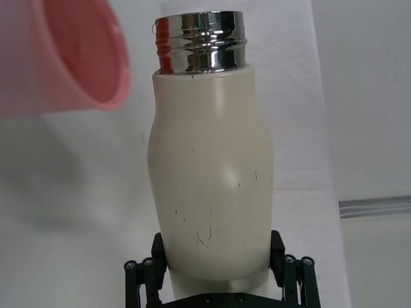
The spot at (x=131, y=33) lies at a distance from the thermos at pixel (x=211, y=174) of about 0.329 m.
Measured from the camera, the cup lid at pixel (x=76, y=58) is 0.150 m away.
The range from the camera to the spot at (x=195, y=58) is 0.106 m.
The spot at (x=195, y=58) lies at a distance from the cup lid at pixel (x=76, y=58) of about 0.088 m.
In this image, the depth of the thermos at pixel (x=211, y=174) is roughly 0.117 m.
